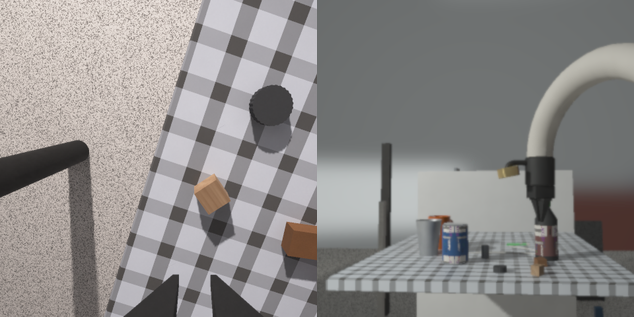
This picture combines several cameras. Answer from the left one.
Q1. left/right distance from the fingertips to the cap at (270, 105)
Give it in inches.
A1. To line the gripper up with the cap at (270, 105), it needs to move 2.5 inches right.

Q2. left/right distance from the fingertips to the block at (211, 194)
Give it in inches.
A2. To line the gripper up with the block at (211, 194), it needs to move 0.6 inches right.

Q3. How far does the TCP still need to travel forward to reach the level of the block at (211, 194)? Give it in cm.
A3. Along where the gripper points, the separation between its tips and the block at (211, 194) is 10.5 centimetres.

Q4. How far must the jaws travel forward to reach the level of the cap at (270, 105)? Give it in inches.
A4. Along where the gripper points, the separation between its tips and the cap at (270, 105) is 4.5 inches.

